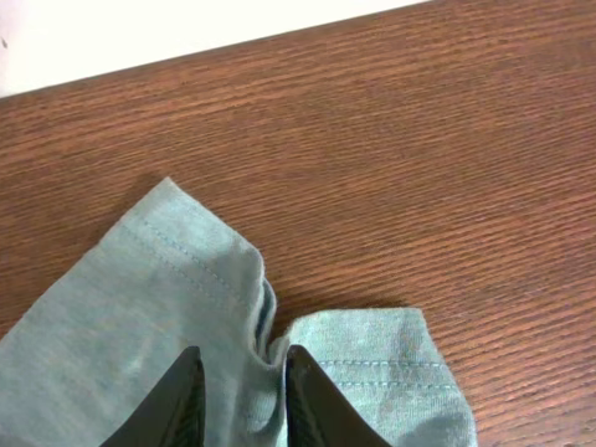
Prompt: Must the jaws be moved left so they line up with the cloth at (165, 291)? Return a boolean.
Response: True

Prompt: How far does the TCP still need to travel forward to reach the level of the cloth? Answer in a sentence.
Response: The axial distance from the jaws to the cloth is 34 mm.

